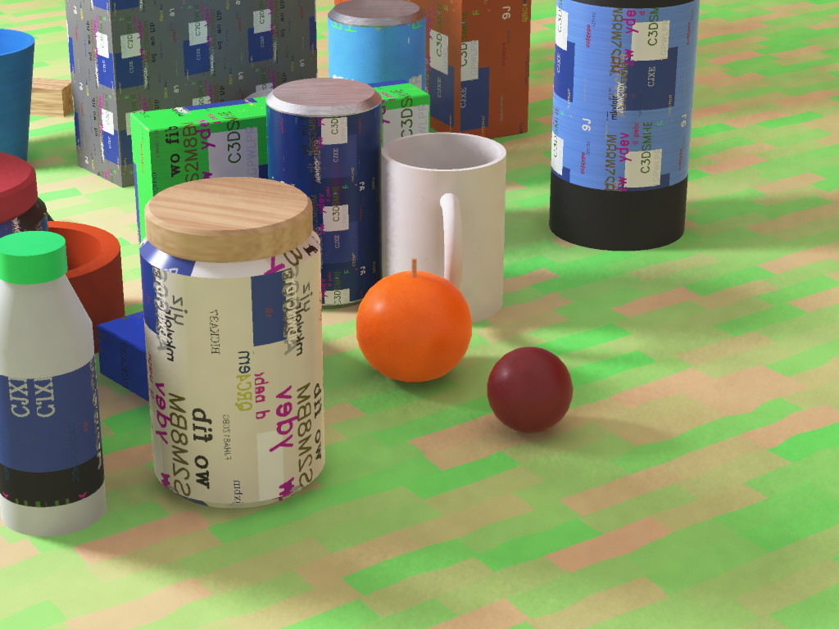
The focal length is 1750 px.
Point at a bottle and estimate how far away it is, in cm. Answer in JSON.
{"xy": [47, 393], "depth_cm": 75.4}
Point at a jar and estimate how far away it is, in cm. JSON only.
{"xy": [233, 340], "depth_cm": 76.5}
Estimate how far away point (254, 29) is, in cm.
124.1
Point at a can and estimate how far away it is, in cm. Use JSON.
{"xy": [334, 174], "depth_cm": 98.2}
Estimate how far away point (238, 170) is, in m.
1.058
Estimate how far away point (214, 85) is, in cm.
123.4
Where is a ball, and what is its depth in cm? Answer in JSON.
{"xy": [529, 389], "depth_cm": 85.0}
